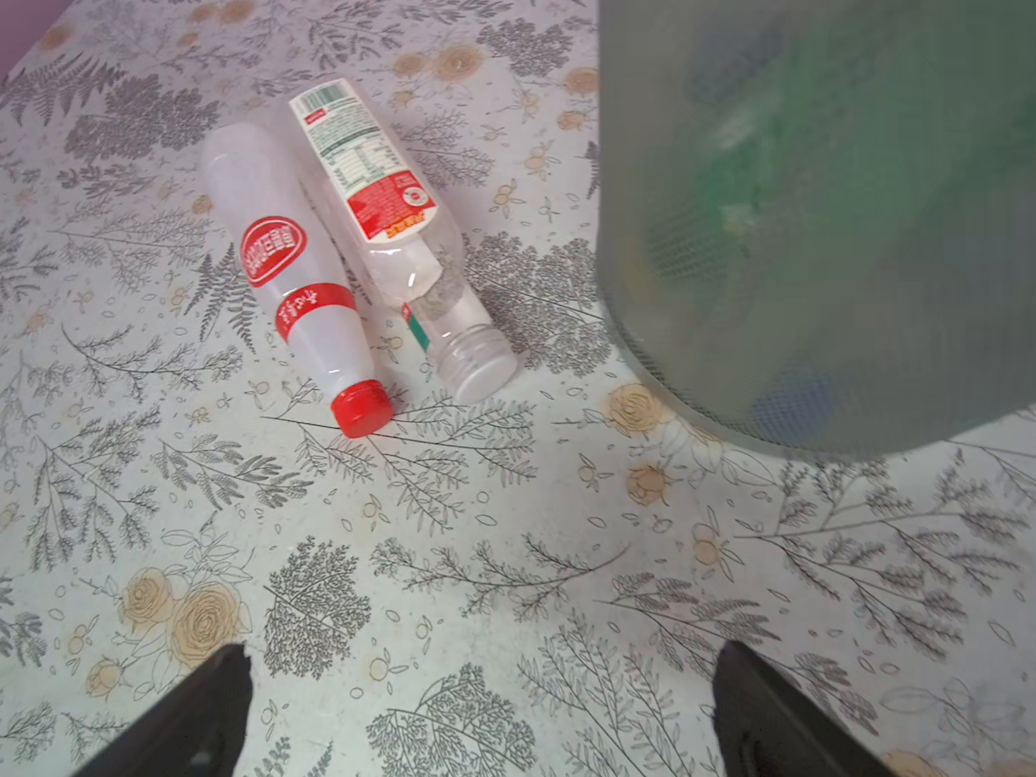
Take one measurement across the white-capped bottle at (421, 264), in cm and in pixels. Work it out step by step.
Actual span ≈ 20.3 cm
Edge pixels: (295, 95), (507, 380)
Span in pixels = √((507 − 295)² + (380 − 95)²) = 355 px
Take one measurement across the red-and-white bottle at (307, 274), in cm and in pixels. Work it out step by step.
Actual span ≈ 5.0 cm
Edge pixels: (258, 298), (339, 259)
Span in pixels = √((339 − 258)² + (298 − 259)²) = 90 px
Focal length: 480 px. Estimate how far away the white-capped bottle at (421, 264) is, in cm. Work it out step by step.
Depth = focal length × actual span ÷ span in pixels = 480 × 20.3 ÷ 355 = 27.4 cm
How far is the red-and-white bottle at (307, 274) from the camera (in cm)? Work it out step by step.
Depth = focal length × actual span ÷ span in pixels = 480 × 5.0 ÷ 90 = 26.7 cm
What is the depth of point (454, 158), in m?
0.348
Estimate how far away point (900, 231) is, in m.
0.112
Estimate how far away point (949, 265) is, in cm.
11.5
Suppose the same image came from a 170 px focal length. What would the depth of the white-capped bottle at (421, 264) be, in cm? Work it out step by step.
Depth = focal length × actual span ÷ span in pixels = 170 × 20.3 ÷ 355 = 9.7 cm
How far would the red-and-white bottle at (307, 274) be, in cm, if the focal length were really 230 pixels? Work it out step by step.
Depth = focal length × actual span ÷ span in pixels = 230 × 5.0 ÷ 90 = 12.8 cm
